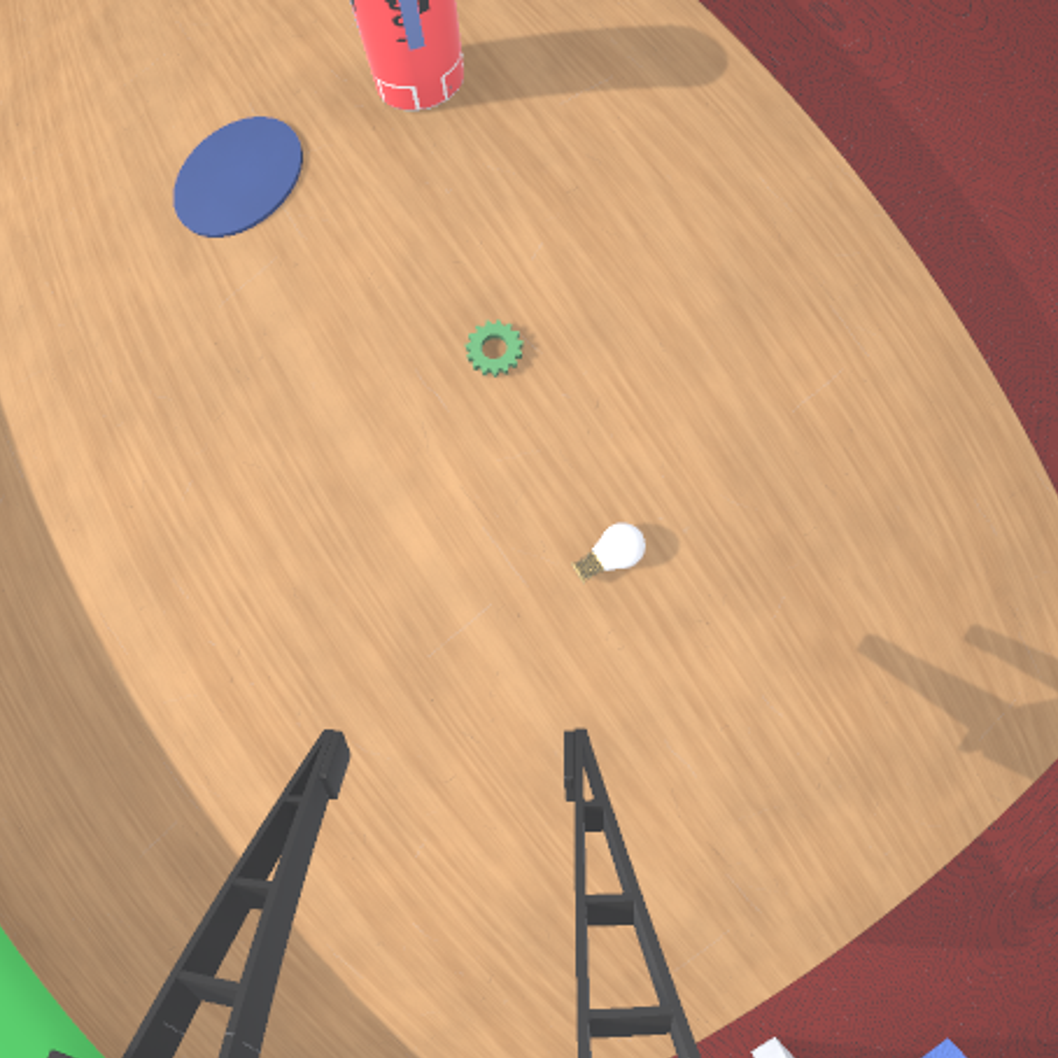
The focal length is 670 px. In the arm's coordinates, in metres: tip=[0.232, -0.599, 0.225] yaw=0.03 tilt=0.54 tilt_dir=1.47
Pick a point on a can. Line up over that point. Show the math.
Can: at (411, 50)
Going straight down, the gripper lands at: (497, 649)
Offset right in the image ≈ -0.042 m
Offset up in the image ≈ 0.306 m
Image right, in the arm's axes = (cos(yaw), sin(yaw)) = (cos(0.03), sin(0.03)) = (1.000, 0.030)
Image up, in the arm's axes = (-sin(yaw), cos(yaw)) = (-0.030, 1.000)
Move = offset right * image right + offset up * image up = -0.042 * (1.000, 0.030) + 0.306 * (-0.030, 1.000) = (-0.051, 0.305) m
Target = tip + move = (0.232, -0.599) + (-0.051, 0.305) = (0.181, -0.294) m
Length of the move = sqrt((-0.051)^2 + 0.305^2) = 0.309 m
Lined up to begin with (within 0.02 m)? 0.309 >= 0.02, so no
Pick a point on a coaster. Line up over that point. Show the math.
Coaster: at (238, 178)
Going straight down, the gripper lands at: (497, 649)
Offset right in the image ≈ -0.153 m
Offset up in the image ≈ 0.272 m
Image right, in the arm's axes = (cos(yaw), sin(yaw)) = (cos(0.03), sin(0.03)) = (1.000, 0.030)
Image up, in the arm's axes = (-sin(yaw), cos(yaw)) = (-0.030, 1.000)
Move = offset right * image right + offset up * image up = -0.153 * (1.000, 0.030) + 0.272 * (-0.030, 1.000) = (-0.161, 0.267) m
Target = tip + move = (0.232, -0.599) + (-0.161, 0.267) = (0.071, -0.332) m
Length of the move = sqrt((-0.161)^2 + 0.267^2) = 0.312 m
Lined up to begin with (within 0.02 m)? 0.312 >= 0.02, so no
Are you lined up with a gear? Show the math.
Gear: at (483, 339)
Going straight down, the gripper lands at: (497, 649)
Offset right in the image ≈ -0.003 m
Offset up in the image ≈ 0.154 m
Image right, in the arm's axes = (cos(yaw), sin(yaw)) = (cos(0.03), sin(0.03)) = (1.000, 0.030)
Image up, in the arm's axes = (-sin(yaw), cos(yaw)) = (-0.030, 1.000)
Move = offset right * image right + offset up * image up = -0.003 * (1.000, 0.030) + 0.154 * (-0.030, 1.000) = (-0.008, 0.154) m
Target = tip + move = (0.232, -0.599) + (-0.008, 0.154) = (0.224, -0.445) m
Length of the move = sqrt((-0.008)^2 + 0.154^2) = 0.154 m
Lined up (within 0.02 m)? 0.154 >= 0.02, so no
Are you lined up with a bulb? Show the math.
Bulb: at (611, 551)
Going straight down, the gripper lands at: (497, 649)
Offset right in the image ≈ 0.056 m
Offset up in the image ≈ 0.046 m
Image right, in the arm's axes = (cos(yaw), sin(yaw)) = (cos(0.03), sin(0.03)) = (1.000, 0.030)
Image up, in the arm's axes = (-sin(yaw), cos(yaw)) = (-0.030, 1.000)
Move = offset right * image right + offset up * image up = 0.056 * (1.000, 0.030) + 0.046 * (-0.030, 1.000) = (0.055, 0.048) m
Target = tip + move = (0.232, -0.599) + (0.055, 0.048) = (0.287, -0.551) m
Length of the move = sqrt(0.055^2 + 0.048^2) = 0.073 m
Lined up (within 0.02 m)? 0.073 >= 0.02, so no
